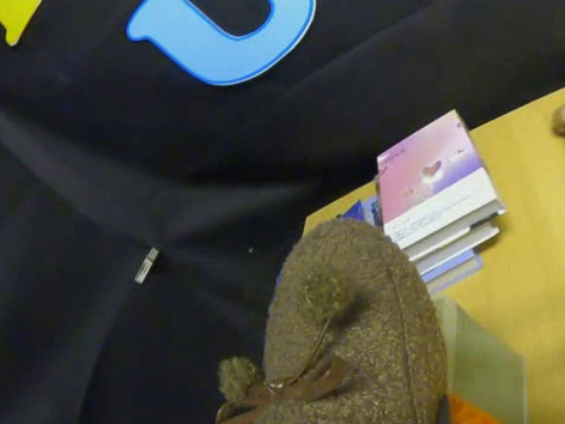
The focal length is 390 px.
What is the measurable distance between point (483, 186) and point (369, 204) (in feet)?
0.78

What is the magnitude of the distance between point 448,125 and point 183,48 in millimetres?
529

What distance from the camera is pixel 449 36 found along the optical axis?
57.8cm

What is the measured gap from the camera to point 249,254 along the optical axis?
109.4 centimetres

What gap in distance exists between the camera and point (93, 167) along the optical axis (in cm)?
98.0

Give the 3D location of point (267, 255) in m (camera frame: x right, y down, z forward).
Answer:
(-0.045, 0.136, 1.096)

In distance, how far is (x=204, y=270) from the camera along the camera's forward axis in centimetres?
108.9

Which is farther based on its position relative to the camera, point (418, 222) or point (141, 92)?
point (141, 92)

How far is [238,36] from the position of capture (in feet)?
2.19

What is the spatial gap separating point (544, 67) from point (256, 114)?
1.872ft

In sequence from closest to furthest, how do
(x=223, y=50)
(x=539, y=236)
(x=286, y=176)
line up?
1. (x=539, y=236)
2. (x=223, y=50)
3. (x=286, y=176)

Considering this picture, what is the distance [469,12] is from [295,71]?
33.5 cm

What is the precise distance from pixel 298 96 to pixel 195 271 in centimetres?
61.8

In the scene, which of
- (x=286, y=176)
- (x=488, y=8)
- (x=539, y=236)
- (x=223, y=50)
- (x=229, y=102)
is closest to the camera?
(x=539, y=236)

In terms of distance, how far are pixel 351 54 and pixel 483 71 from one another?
242 mm

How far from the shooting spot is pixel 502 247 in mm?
448

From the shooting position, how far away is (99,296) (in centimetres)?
94.3

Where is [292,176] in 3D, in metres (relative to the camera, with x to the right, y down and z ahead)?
(0.021, -0.092, 0.905)

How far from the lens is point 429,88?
662 mm

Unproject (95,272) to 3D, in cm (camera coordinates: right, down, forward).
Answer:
(-52.4, 16.4, 96.9)

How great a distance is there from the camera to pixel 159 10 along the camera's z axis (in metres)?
0.64

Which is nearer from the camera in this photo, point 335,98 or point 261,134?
point 335,98

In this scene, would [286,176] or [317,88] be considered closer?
[317,88]
